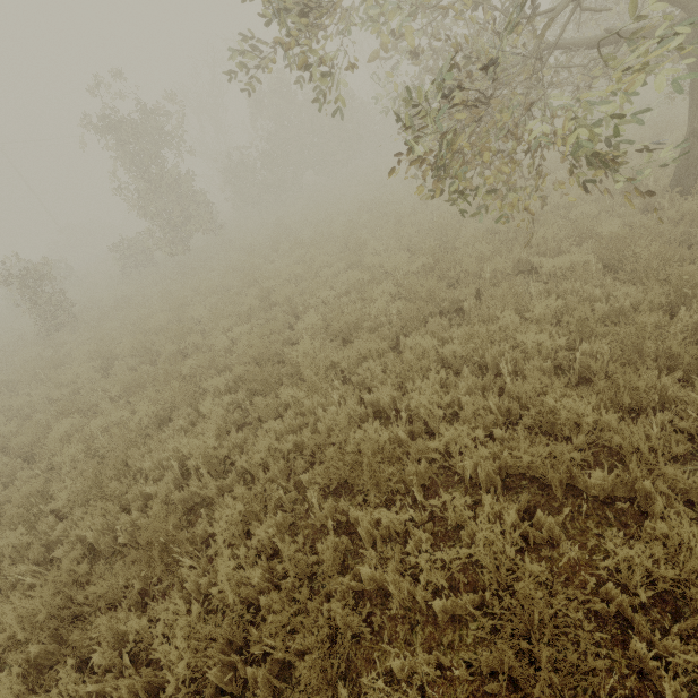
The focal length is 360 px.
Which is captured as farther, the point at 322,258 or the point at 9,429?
the point at 322,258

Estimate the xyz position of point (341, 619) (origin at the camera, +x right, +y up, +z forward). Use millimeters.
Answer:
(-67, -2220, 2986)

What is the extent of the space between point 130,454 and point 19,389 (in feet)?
25.6

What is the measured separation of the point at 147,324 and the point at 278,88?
60.1 feet

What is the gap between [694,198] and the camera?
20.5 feet

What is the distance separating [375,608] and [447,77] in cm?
500

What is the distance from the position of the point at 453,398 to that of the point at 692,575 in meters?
2.51

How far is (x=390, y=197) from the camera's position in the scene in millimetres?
13850

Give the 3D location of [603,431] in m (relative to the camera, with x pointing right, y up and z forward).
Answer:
(2.65, -0.86, 3.79)

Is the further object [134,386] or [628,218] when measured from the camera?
[134,386]

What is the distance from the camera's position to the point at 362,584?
3.36 meters

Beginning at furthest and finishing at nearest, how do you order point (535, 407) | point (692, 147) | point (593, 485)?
point (692, 147), point (535, 407), point (593, 485)

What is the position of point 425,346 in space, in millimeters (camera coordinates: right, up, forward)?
(1155, 38, 5459)

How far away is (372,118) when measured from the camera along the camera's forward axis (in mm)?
25817

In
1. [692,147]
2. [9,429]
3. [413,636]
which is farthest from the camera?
[9,429]

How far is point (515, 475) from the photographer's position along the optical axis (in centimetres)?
387

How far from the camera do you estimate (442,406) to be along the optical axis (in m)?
4.52

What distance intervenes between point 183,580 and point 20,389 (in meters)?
10.1

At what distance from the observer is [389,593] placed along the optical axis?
333cm

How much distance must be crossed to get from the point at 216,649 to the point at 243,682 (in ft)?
1.23

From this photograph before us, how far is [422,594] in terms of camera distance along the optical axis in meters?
3.11

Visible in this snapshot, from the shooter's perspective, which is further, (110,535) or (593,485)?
(110,535)

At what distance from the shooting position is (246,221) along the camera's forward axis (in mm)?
21969
